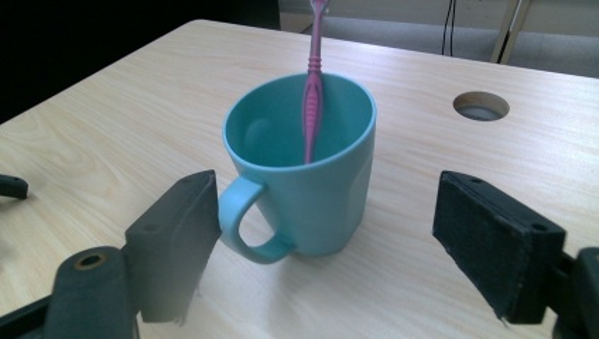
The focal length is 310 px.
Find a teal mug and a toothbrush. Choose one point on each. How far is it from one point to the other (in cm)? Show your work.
Teal mug: pixel (308, 197), depth ~ 15.9 cm
Toothbrush: pixel (312, 92), depth ~ 19.4 cm
Offset across the image ~ 6.3 cm
Depth offset = 19.4 - 15.9 = 3.5 cm
Straight-line distance = sqrt(offset across the image**2 + depth offset**2) = sqrt(6.3**2 + 3.5**2) = 7.2 cm
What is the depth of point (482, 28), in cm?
120.1
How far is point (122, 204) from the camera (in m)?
0.287
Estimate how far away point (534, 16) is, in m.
1.089
